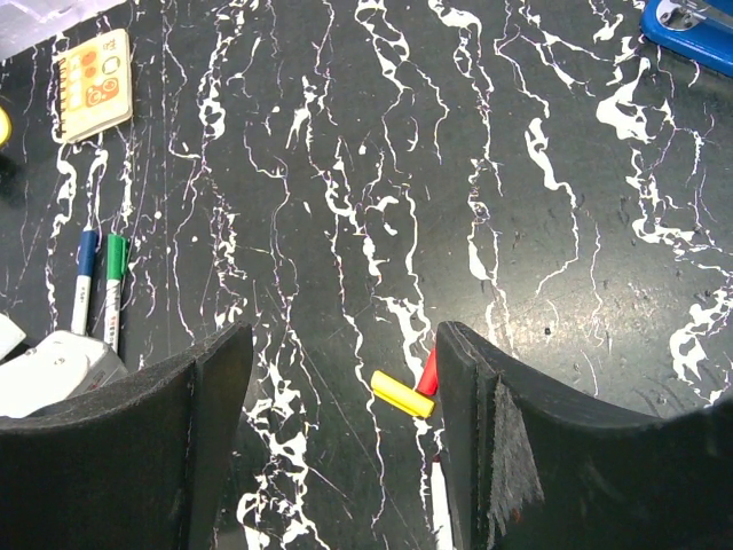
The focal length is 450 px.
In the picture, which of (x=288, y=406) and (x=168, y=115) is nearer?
(x=288, y=406)

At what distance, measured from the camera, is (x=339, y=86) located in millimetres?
354

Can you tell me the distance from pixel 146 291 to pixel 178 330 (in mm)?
49

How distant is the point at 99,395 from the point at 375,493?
0.232 m

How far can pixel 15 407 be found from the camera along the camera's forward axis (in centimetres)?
19.8

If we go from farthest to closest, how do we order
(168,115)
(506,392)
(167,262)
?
(168,115) > (167,262) > (506,392)

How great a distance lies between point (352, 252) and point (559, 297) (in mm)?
139

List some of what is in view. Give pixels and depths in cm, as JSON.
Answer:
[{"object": "blue pen", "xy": [83, 282], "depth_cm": 38.5}, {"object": "yellow cap", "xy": [402, 393], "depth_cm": 27.8}]

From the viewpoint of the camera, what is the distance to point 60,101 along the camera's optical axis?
1.513 ft

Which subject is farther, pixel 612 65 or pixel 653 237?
pixel 612 65

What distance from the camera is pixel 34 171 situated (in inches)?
17.72

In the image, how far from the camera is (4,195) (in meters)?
0.457

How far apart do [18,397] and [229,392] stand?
0.478 ft

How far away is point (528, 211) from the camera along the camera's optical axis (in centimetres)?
28.7

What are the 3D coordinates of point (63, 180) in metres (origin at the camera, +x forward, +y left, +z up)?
(0.434, 0.296, 0.096)

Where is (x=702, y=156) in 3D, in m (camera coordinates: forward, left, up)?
(0.262, -0.197, 0.072)

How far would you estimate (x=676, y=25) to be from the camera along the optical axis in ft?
0.904

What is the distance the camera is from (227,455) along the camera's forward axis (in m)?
0.121
